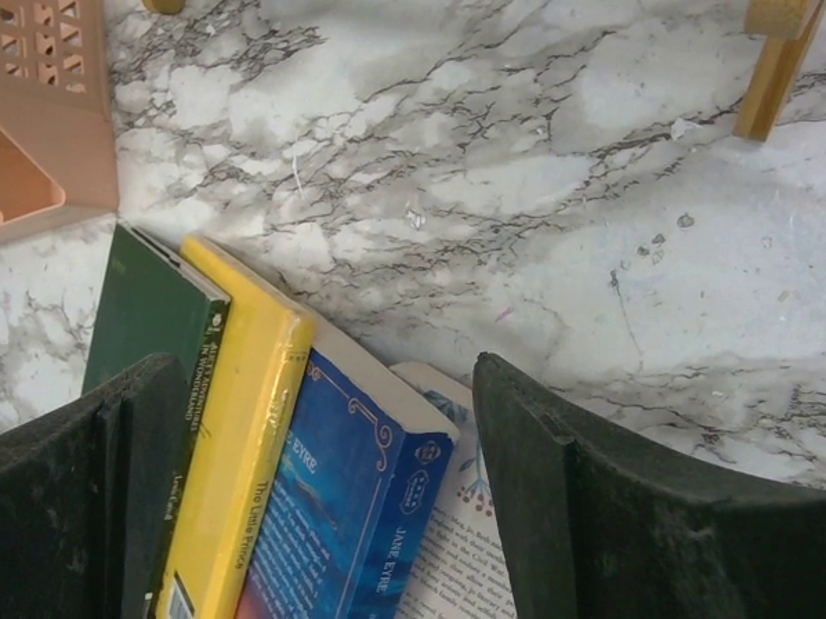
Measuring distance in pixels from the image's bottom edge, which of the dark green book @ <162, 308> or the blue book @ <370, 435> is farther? the dark green book
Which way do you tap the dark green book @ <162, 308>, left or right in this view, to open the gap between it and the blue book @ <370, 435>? left
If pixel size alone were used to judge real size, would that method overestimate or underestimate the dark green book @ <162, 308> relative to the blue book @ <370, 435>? underestimate
